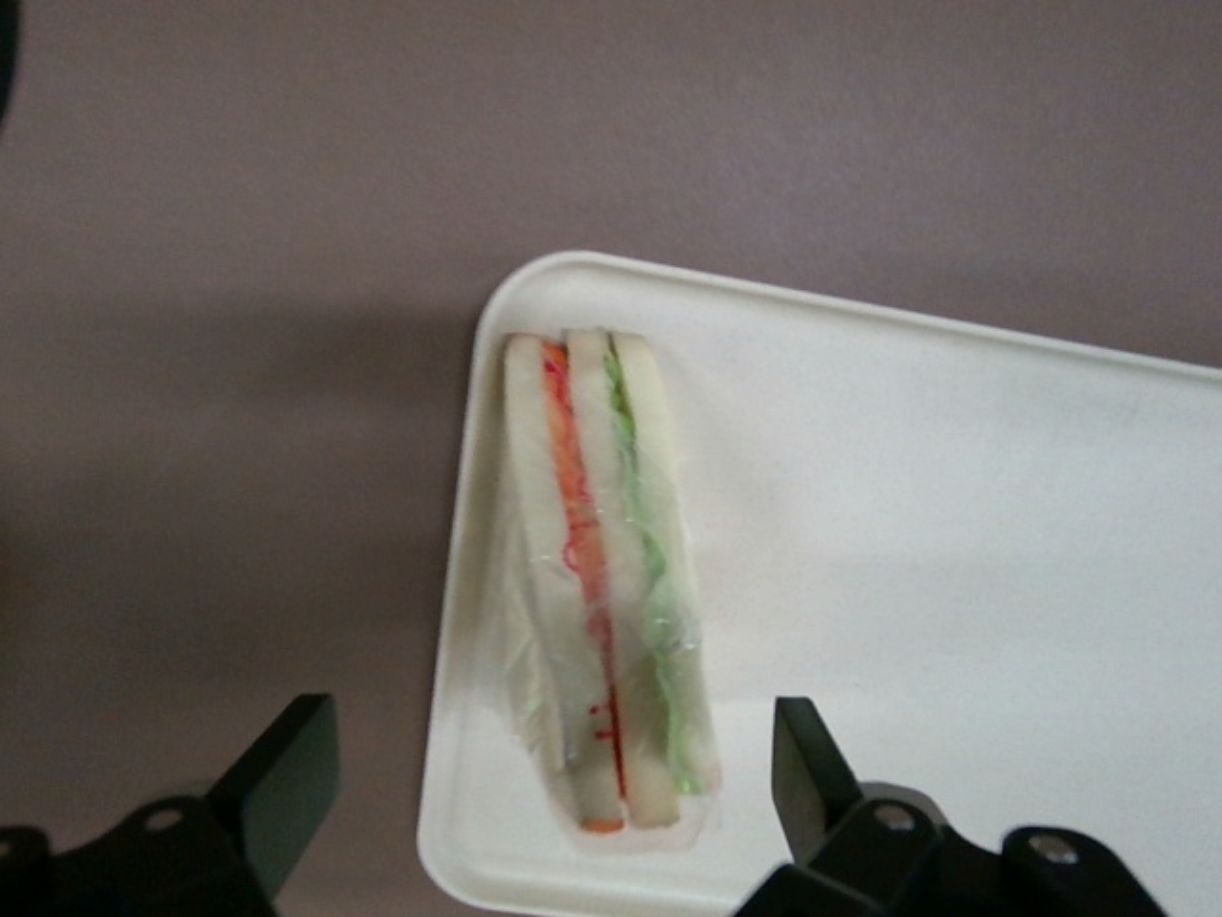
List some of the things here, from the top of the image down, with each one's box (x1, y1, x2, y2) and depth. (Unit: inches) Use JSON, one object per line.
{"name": "white tray", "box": [418, 252, 1222, 917], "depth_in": 11.0}
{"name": "wrapped sandwich", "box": [500, 331, 720, 833], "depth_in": 7.9}

